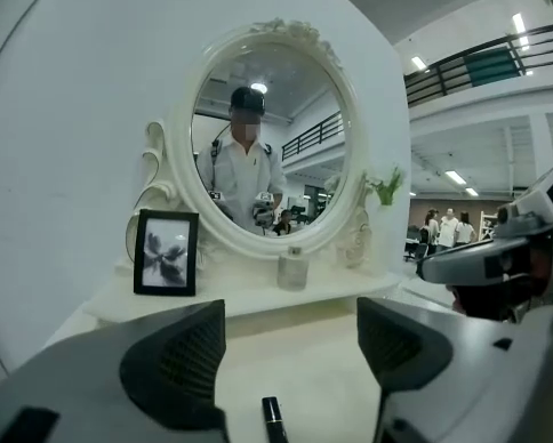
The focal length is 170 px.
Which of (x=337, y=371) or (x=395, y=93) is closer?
(x=337, y=371)

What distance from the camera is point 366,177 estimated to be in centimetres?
45.6

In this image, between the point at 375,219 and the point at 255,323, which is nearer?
the point at 255,323

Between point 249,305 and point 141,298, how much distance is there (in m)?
0.196

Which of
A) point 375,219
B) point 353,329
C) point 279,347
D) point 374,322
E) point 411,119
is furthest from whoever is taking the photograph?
point 411,119

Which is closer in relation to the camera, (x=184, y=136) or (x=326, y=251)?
(x=184, y=136)

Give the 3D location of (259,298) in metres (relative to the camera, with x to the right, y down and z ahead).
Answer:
(-0.033, 0.149, 0.321)

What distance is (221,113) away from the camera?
0.383 m

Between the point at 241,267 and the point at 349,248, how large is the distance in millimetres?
320

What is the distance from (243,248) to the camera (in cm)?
38.1

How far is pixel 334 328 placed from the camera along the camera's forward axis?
360 mm

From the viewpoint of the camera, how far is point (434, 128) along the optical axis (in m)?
1.752

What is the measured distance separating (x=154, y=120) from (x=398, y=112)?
95.1cm

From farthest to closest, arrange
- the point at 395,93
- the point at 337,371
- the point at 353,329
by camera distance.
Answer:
the point at 395,93 → the point at 353,329 → the point at 337,371

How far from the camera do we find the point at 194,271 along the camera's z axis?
304mm

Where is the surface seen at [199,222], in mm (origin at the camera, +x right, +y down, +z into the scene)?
(-158, 2, 342)

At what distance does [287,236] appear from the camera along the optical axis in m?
0.449

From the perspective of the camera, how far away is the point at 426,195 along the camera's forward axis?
4.146 meters

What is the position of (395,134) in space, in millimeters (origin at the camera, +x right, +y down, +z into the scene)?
(528, -391, 613)

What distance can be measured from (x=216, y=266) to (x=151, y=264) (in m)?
0.138

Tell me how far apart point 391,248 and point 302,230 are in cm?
27.6

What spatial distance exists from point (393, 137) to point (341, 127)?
12.07 inches

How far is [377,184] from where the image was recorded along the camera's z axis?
40.7 centimetres
